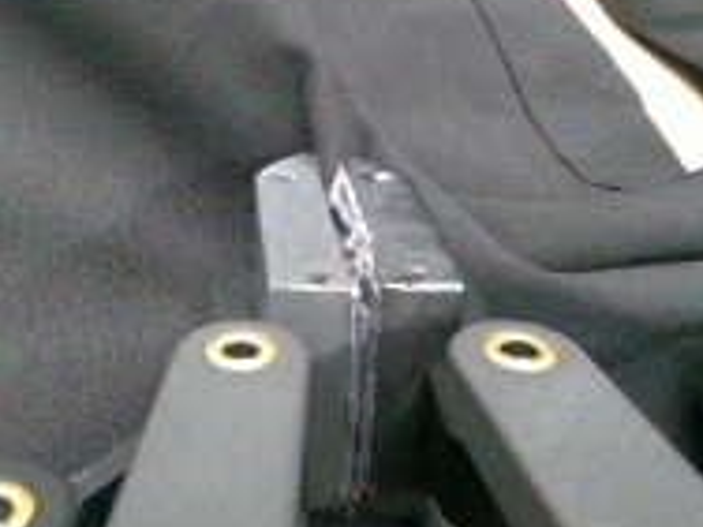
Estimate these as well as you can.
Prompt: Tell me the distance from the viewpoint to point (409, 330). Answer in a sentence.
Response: The camera is 8.4 centimetres from point (409, 330).

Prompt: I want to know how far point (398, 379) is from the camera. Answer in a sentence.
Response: The depth is 8.6 centimetres.

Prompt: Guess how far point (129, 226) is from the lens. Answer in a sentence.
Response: Its depth is about 11.8 centimetres.

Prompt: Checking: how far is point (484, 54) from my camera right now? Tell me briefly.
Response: About 17.0 centimetres from the camera.

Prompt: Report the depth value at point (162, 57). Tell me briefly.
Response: Looks like 12.6 centimetres.

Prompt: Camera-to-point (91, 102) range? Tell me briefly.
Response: 12.8 centimetres or so.

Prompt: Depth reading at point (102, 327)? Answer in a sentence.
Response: Its depth is about 10.8 centimetres.

